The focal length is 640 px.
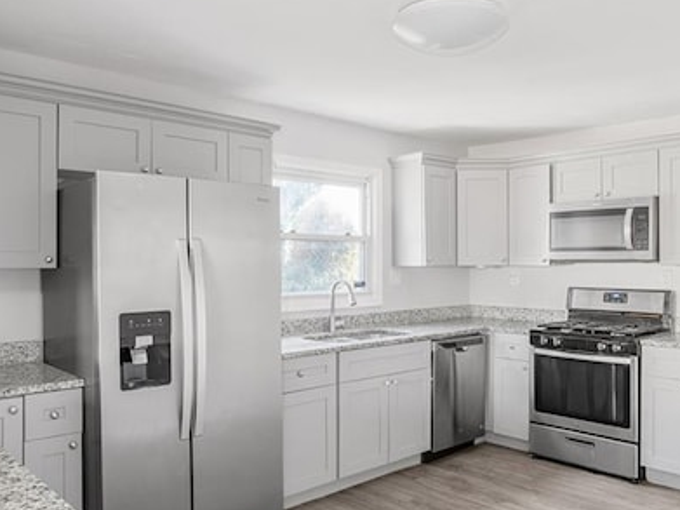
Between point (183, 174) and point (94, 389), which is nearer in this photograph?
point (94, 389)

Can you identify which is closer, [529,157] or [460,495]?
[460,495]

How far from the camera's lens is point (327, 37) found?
295 centimetres

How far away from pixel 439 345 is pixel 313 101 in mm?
1813

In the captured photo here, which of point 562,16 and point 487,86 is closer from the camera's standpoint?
point 562,16

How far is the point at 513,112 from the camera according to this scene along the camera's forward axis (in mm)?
4343

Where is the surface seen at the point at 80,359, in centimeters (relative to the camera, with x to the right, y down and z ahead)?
(-110, 45, 274)

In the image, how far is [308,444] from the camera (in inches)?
141

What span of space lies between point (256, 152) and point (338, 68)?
684mm

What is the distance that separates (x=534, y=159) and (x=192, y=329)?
10.3ft

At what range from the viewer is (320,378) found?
143 inches

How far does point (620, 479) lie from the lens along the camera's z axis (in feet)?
13.0

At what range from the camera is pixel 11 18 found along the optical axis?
9.06 ft

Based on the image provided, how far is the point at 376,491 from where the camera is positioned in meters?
3.84

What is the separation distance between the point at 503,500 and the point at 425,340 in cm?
113

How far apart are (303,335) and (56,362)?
1.64 m

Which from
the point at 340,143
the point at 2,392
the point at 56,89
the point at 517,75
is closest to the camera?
the point at 2,392

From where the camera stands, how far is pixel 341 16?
2.70 m

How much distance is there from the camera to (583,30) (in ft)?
9.33

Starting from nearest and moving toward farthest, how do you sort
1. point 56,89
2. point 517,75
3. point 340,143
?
point 56,89 < point 517,75 < point 340,143

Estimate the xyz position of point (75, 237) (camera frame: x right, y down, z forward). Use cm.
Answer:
(-114, -7, 281)

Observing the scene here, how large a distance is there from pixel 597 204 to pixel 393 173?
1515 millimetres

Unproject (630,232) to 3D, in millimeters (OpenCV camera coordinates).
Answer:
(1931, -147, 4222)
